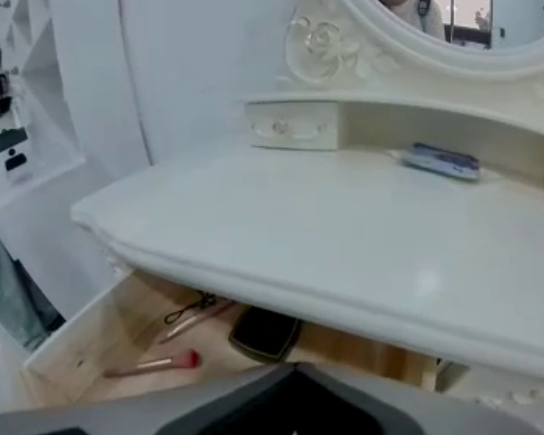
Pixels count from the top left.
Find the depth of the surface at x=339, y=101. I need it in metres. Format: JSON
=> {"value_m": 0.330}
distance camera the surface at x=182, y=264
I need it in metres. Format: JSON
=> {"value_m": 0.157}
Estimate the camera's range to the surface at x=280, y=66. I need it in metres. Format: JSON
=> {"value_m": 0.489}
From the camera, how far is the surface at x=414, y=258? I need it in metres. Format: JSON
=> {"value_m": 0.134}
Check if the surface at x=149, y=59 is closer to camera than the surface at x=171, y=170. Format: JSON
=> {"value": false}
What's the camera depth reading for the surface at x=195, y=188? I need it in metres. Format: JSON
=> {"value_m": 0.280}
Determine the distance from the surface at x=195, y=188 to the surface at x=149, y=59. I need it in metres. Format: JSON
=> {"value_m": 0.704}
